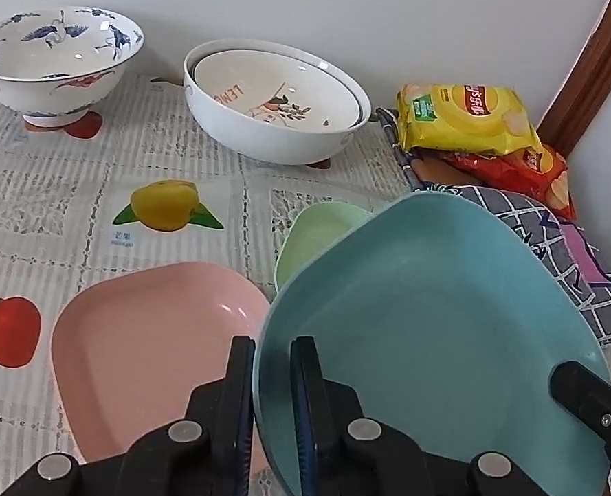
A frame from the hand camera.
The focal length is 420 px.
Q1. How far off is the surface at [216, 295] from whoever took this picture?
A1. 27.8 centimetres

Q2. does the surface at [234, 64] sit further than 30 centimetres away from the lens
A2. Yes

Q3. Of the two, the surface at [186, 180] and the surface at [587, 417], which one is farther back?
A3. The surface at [186, 180]

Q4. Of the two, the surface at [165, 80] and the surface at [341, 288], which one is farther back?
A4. The surface at [165, 80]

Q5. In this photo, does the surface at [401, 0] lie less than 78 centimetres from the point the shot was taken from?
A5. Yes

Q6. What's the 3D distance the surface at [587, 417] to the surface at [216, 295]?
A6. 23.1 centimetres

